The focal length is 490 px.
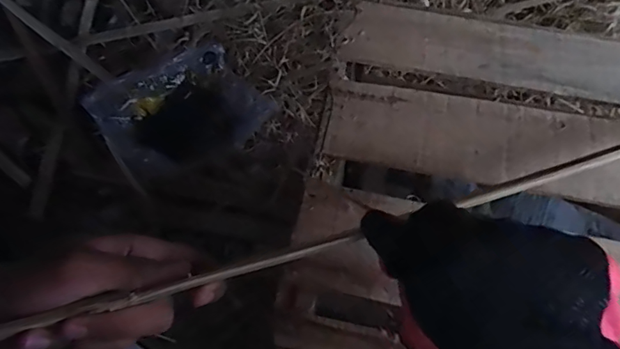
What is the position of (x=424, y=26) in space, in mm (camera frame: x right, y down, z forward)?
(120, -155, 515)

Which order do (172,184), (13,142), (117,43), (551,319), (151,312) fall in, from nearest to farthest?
(551,319) < (151,312) < (172,184) < (13,142) < (117,43)

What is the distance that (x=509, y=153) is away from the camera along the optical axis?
43.1 centimetres

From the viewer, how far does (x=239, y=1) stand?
1.005 m

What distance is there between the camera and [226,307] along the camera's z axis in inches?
29.23

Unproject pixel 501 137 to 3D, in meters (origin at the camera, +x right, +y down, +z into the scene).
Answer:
(0.171, -0.033, 0.439)

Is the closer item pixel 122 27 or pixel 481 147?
pixel 481 147

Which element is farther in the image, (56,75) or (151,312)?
(56,75)

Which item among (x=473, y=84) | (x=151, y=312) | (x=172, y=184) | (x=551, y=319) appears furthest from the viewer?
(x=172, y=184)

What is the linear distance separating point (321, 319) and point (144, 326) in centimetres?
13.2

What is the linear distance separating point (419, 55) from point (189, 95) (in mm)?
543

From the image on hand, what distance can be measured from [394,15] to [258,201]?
1.362 feet

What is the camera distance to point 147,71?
914mm

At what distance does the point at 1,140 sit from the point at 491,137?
2.774 ft

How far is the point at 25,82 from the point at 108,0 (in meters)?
0.275

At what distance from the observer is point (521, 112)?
1.495ft

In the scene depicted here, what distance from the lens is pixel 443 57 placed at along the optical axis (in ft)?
1.639

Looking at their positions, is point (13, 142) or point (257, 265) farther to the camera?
point (13, 142)

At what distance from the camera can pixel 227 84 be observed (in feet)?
3.095

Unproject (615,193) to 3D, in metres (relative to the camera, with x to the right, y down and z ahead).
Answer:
(0.256, 0.016, 0.412)

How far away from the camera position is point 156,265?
30.1 cm

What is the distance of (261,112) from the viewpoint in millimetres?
887

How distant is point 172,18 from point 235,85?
20.4 centimetres
